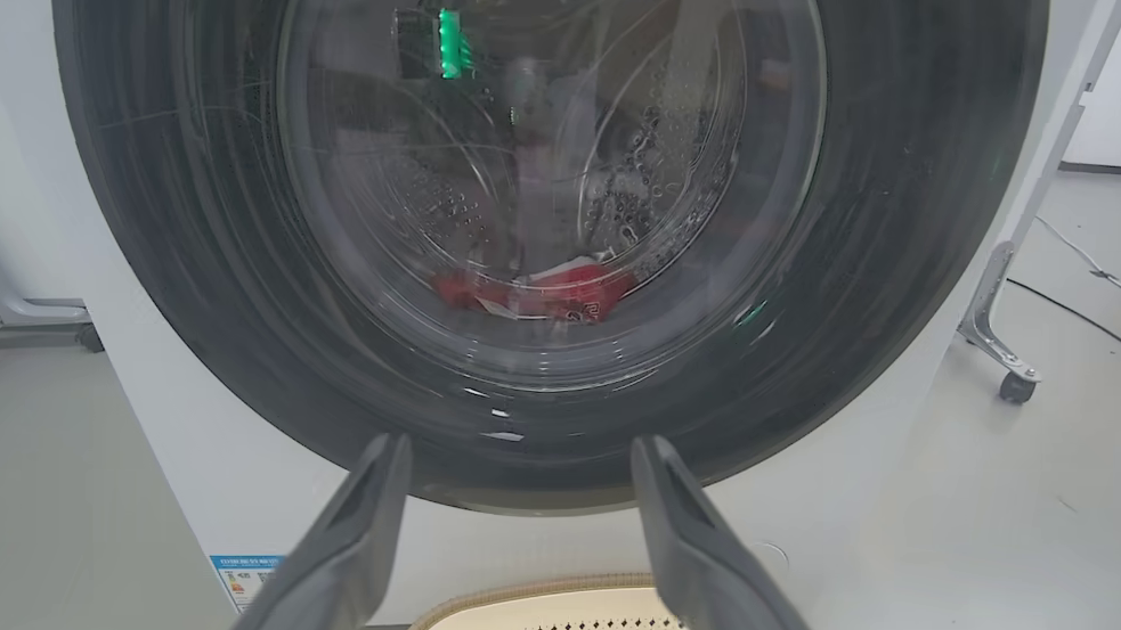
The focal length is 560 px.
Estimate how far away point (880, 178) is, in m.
0.291
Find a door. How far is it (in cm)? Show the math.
Location: (144, 243)
Endpoints: (115, 236), (982, 236)
Apparent size = 982 - 115 = 867 px
Actual size ≈ 46.3 cm
Depth = focal length · actual size / apparent size = 560 · 46.3 / 867 = 29.9 cm
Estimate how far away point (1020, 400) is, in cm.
92.8
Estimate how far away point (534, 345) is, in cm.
38.0
